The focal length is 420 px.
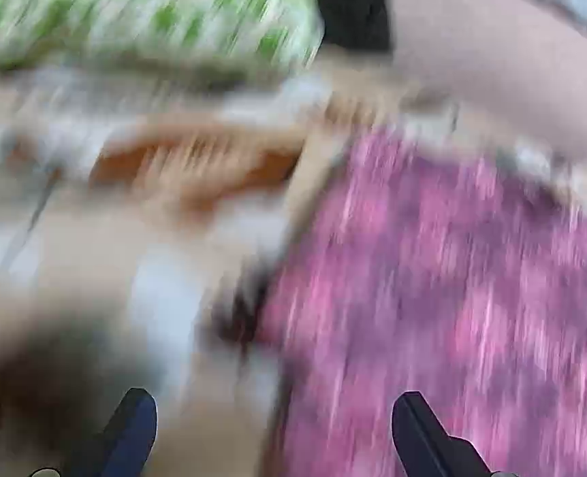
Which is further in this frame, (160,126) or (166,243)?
(160,126)

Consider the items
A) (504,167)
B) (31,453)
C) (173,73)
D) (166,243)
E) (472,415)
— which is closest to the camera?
(31,453)

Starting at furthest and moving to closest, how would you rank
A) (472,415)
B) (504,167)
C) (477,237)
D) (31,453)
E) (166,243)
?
1. (504,167)
2. (477,237)
3. (166,243)
4. (472,415)
5. (31,453)

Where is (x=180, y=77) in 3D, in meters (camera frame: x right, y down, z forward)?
(-0.109, -0.162, 0.385)

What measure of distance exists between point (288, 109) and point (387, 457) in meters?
0.34

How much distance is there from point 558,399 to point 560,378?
0.063 ft

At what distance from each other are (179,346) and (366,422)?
112mm

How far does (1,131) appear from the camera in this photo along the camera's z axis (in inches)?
12.28

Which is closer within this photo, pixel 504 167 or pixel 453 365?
pixel 453 365

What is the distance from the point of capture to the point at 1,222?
0.25 meters

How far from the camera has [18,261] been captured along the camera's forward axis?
233 mm

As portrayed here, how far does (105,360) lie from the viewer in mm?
203

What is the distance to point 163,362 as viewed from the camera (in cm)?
21.2

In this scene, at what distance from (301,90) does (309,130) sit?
0.08m

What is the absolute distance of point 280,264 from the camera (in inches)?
10.85

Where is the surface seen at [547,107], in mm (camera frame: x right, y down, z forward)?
(328, -181, 456)

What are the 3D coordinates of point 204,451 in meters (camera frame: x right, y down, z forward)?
(-0.044, 0.105, 0.185)

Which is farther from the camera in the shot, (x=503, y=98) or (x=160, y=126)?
(x=503, y=98)

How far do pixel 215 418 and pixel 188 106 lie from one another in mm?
278

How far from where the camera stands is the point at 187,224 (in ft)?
0.93

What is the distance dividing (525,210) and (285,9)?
295 mm

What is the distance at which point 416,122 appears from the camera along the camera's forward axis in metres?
0.46

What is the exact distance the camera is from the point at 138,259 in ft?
0.83
